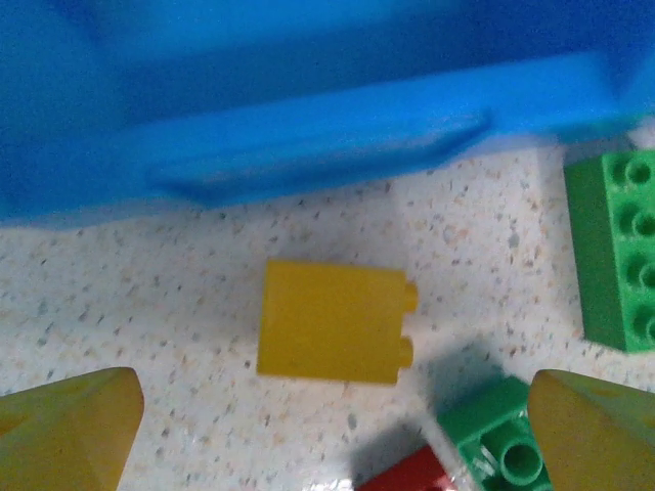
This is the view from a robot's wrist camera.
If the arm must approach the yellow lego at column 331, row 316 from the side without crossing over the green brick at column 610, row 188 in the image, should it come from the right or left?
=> left
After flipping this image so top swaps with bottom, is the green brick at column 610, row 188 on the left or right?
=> right
